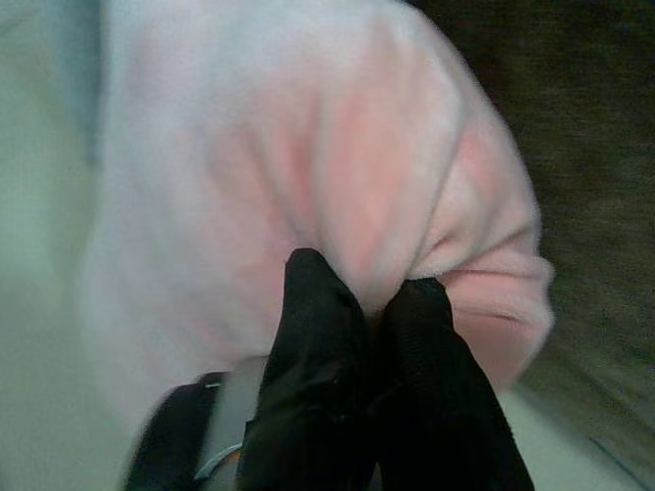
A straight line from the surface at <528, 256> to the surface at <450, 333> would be 4.2 cm long.
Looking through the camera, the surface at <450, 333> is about 6.6 cm away.
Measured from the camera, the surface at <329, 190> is 7.9 cm away.
